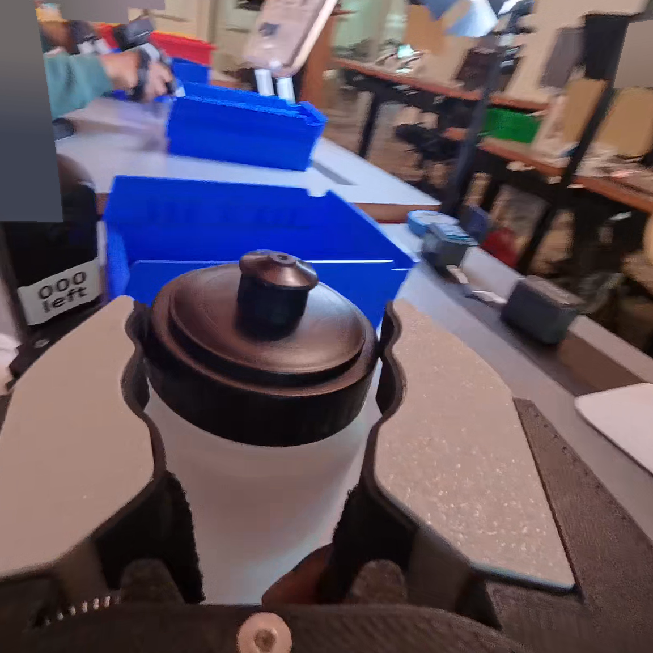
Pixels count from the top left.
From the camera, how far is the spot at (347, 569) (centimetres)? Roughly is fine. 27
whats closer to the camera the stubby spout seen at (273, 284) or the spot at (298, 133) stubby spout seen at (273, 284)
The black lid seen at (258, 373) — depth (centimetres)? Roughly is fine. 11
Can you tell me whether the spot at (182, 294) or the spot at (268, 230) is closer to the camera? spot at (182, 294)
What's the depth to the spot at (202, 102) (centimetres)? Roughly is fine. 78
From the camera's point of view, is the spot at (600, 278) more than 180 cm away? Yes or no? Yes.
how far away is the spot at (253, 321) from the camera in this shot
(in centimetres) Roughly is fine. 12
